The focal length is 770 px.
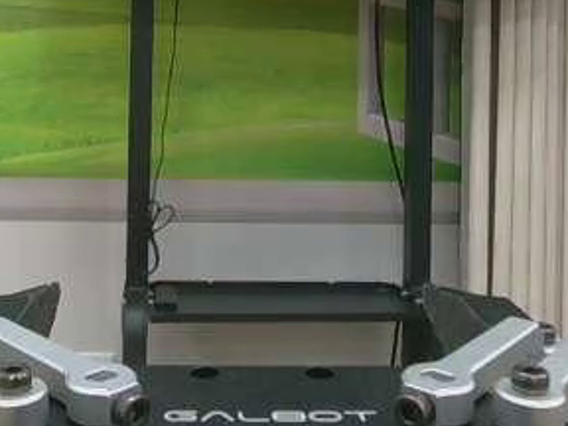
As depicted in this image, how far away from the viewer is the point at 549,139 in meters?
1.465

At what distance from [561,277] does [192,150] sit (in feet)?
2.381

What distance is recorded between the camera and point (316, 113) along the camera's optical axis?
1544mm

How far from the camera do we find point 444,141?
157.9cm

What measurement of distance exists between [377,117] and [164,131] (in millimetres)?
425

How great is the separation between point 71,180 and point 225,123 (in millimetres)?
323

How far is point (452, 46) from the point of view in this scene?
154.9 centimetres

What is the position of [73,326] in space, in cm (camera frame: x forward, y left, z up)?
(152.3, 41.4, -22.2)

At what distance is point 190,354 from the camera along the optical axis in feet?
5.098

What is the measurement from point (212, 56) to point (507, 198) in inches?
24.22

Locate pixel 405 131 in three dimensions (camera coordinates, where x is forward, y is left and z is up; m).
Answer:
(1.473, -0.225, 0.156)

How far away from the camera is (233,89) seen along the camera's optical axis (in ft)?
4.970

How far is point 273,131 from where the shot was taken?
1.536 m

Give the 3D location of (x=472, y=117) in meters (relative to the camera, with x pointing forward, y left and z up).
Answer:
(1.456, -0.344, 0.179)

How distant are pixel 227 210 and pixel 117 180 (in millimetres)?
225

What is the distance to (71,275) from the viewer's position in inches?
59.51

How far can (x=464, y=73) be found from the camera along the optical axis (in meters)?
1.487

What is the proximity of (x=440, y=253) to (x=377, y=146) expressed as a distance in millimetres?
247
